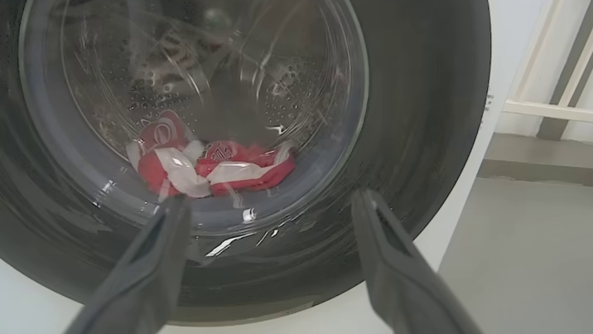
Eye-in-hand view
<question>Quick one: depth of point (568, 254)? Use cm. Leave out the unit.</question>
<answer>106.3</answer>
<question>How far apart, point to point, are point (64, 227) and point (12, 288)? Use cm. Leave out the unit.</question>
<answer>12.5</answer>
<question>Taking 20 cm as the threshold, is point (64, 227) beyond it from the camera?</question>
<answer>Yes</answer>
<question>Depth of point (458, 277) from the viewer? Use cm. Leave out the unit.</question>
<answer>91.9</answer>
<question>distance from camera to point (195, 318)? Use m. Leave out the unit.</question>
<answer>0.421</answer>
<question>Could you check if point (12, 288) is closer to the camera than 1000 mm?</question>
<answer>Yes</answer>
